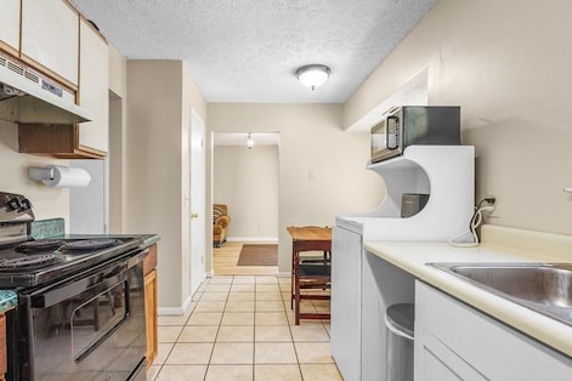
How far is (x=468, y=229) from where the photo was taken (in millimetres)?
1715

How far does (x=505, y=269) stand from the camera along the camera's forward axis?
45.8 inches

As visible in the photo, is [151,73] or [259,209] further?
[259,209]

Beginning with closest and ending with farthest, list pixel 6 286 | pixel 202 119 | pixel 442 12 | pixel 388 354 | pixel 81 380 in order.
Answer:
pixel 6 286, pixel 81 380, pixel 388 354, pixel 442 12, pixel 202 119

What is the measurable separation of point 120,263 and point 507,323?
1.28 metres

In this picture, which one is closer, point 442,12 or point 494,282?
point 494,282

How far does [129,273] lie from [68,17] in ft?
4.39

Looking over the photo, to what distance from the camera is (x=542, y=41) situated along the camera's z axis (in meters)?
1.43

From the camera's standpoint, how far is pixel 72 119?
1546mm

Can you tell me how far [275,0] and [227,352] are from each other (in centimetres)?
243

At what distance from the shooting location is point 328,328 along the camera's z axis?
2775mm

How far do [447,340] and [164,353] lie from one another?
6.56ft

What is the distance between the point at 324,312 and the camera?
3.12 metres

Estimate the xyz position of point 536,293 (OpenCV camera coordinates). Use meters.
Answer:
(0.85, 0.35, 1.15)

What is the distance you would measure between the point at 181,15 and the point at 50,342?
87.2 inches

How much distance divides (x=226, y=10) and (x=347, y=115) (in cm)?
248

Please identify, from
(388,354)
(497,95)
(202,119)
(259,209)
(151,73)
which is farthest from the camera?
(259,209)

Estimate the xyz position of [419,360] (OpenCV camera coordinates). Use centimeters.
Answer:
(45, 58, 110)

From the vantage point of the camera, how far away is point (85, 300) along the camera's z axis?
3.38 feet

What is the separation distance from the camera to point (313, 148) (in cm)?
453

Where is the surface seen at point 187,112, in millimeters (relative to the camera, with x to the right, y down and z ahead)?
(-1031, -809, 3278)

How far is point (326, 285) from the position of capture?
117 inches

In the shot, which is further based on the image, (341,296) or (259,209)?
(259,209)
